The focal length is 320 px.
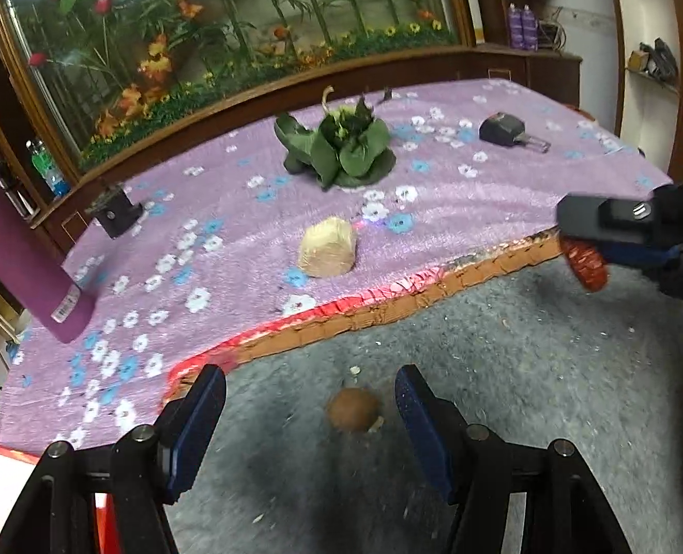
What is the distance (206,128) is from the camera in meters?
1.026

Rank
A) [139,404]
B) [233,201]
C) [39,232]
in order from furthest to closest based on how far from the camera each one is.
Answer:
[39,232] > [233,201] > [139,404]

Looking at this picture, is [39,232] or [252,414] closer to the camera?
[252,414]

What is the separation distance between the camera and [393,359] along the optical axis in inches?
6.52

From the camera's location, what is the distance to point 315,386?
6.37 inches

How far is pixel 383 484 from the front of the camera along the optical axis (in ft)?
0.400

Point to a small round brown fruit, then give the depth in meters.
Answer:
[352,416], 0.137 meters

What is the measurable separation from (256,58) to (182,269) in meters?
1.094

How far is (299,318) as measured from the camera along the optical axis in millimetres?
191

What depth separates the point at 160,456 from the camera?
0.197ft

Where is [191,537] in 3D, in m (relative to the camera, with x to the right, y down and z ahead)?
(-0.072, 0.133, 0.108)

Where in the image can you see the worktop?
(443,194)

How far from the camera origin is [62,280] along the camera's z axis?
0.748 feet

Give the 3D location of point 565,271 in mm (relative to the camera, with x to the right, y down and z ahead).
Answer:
(151, -5, 176)

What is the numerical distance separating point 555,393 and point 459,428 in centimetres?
9.8

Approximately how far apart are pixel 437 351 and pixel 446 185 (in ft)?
0.569

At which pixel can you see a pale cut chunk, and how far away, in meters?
(327, 252), 0.213 meters

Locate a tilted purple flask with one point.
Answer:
(17, 252)

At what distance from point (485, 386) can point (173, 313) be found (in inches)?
9.13

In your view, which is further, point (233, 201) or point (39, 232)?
point (39, 232)

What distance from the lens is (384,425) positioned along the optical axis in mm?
142
